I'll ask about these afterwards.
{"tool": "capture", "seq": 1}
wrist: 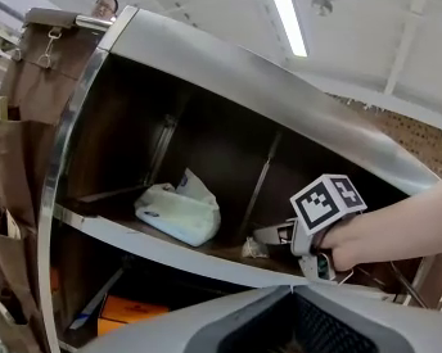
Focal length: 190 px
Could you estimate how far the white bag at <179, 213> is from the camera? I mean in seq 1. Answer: Roughly 35.8 centimetres.
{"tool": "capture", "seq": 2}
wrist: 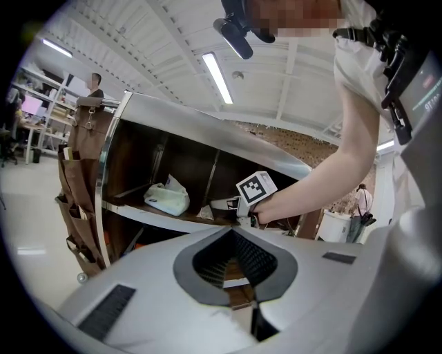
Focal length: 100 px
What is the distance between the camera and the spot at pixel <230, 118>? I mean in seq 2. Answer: The spot at pixel <230, 118> sits about 246.4 centimetres away.
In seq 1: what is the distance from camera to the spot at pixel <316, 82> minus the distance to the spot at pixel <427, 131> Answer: Estimated 82.7 centimetres.
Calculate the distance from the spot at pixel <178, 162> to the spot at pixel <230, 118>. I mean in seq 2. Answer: I get 235.9 centimetres.
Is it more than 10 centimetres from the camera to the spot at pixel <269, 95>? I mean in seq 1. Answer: Yes
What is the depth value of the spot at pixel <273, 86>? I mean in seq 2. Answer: Maybe 145.9 centimetres.
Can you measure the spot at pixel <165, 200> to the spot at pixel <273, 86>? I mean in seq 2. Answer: Around 232.0 centimetres, point to point.
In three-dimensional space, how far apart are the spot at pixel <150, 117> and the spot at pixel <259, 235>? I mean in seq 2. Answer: Best guess: 30.4 centimetres.
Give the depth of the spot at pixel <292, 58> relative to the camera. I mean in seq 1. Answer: I'd say 243.6 centimetres.
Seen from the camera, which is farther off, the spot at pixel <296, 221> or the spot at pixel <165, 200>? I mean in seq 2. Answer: The farther one is the spot at pixel <296, 221>.
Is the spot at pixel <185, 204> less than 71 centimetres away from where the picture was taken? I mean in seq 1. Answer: Yes
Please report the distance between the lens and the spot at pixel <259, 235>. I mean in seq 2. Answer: Around 8.7 centimetres.
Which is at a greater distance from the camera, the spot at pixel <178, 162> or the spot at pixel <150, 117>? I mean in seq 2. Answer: It would be the spot at pixel <178, 162>.
